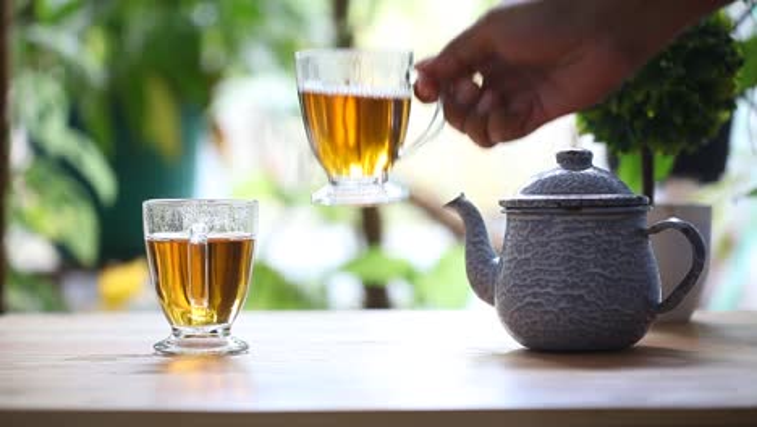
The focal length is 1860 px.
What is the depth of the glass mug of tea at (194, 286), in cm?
116.2
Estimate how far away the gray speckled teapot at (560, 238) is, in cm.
114.3
